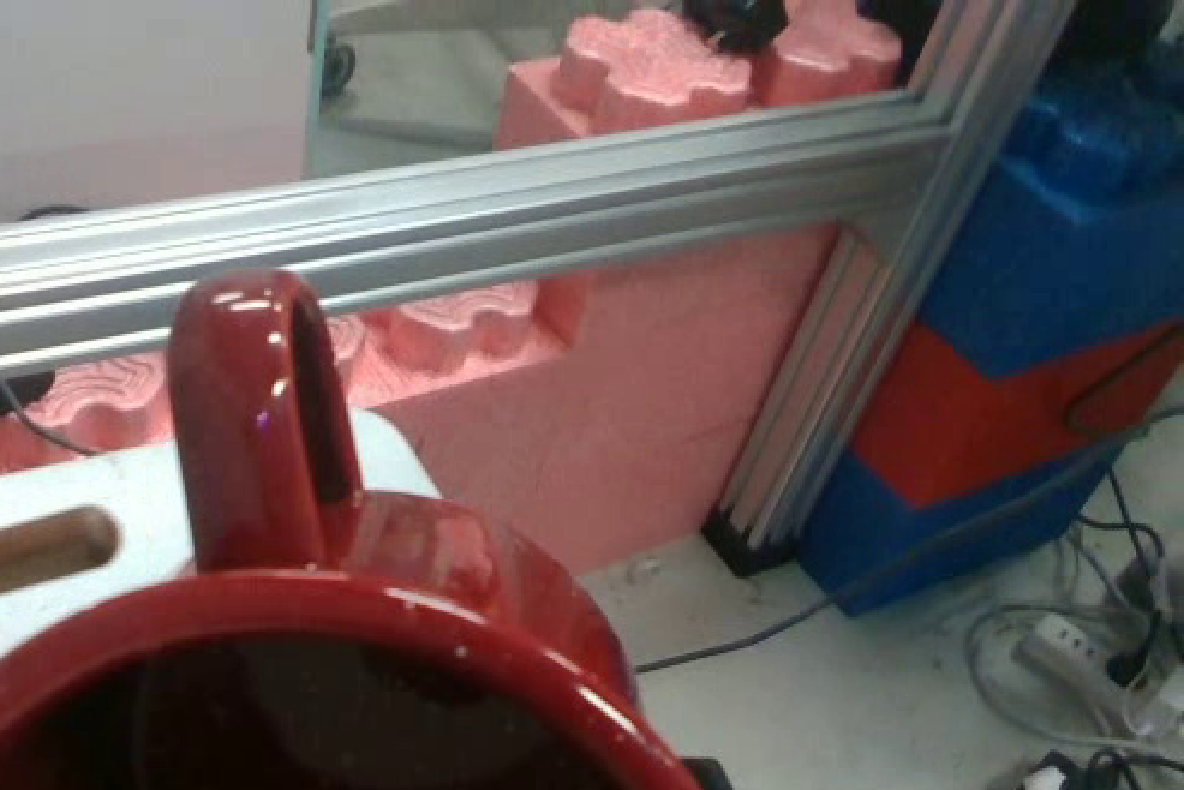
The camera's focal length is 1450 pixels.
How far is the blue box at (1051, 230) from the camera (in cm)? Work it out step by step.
Real size: about 22.1 cm
Edges: (1051, 78), (1051, 358)
Size in the image = 358 - 78 = 280 px
Distance from the camera = focal length * real size / size in the image = 1450 * 22.1 / 280 = 114.4 cm
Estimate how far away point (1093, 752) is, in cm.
135.8
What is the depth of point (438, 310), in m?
1.087
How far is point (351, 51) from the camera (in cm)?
198.1
